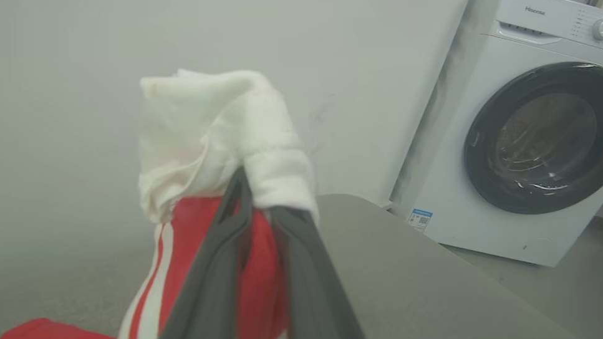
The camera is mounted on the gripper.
Question: How far is the washing machine near column 547, row 125 from me, looking through this camera? Round it. Write numbers in words.
Answer: One hundred twenty-one centimetres

Question: Quick one: depth of the point at column 476, row 161? Round it. Write numbers in words.
Answer: One hundred nineteen centimetres

Question: Guess how far the point at column 455, row 304 is from the lens. Round it. Write numbers in words.
Answer: Forty-three centimetres

Question: Which one's further back, the point at column 477, row 213 or the point at column 124, row 290?
Answer: The point at column 477, row 213

Question: Nearer to camera: the point at column 432, row 204, or the point at column 11, row 51?
Answer: The point at column 11, row 51

Question: I'd like the distance from the camera to the point at column 73, row 33. Round it. Write numbers in words.
Answer: Thirty-six centimetres

